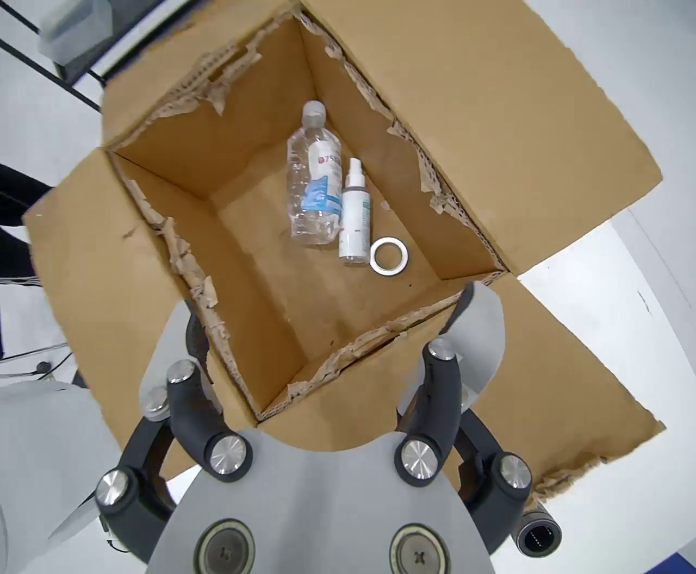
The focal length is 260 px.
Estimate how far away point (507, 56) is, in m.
0.172
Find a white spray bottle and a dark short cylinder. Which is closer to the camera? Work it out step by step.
White spray bottle: pixel (354, 217), depth ≈ 32.5 cm
Dark short cylinder: pixel (534, 532), depth ≈ 26.5 cm
Depths: 26.5 < 32.5
Answer: dark short cylinder
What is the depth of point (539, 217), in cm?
17.4
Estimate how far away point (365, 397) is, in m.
0.192
